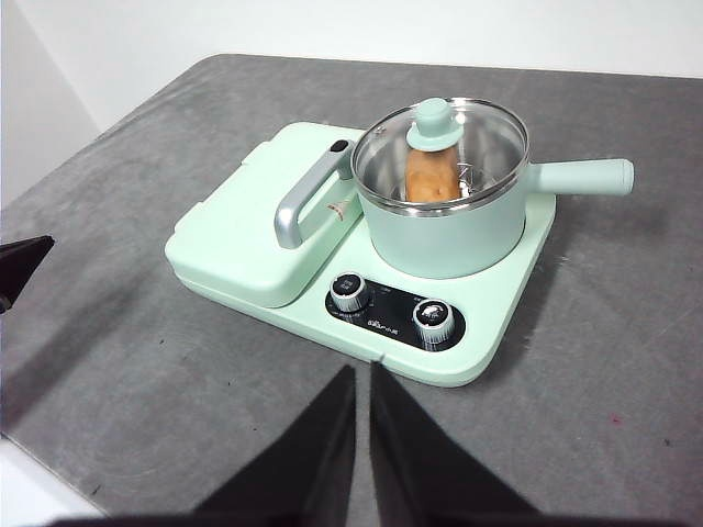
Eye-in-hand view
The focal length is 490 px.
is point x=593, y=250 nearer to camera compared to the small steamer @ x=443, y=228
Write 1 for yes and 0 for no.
0
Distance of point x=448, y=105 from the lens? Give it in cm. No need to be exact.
Approximately 41cm.
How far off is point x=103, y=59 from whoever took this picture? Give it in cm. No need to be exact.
Approximately 135cm.
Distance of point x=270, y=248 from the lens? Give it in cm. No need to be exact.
Approximately 48cm.
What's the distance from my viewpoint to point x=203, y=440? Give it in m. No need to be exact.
Approximately 0.46m.
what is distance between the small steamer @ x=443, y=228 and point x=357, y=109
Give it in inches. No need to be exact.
Approximately 18in.
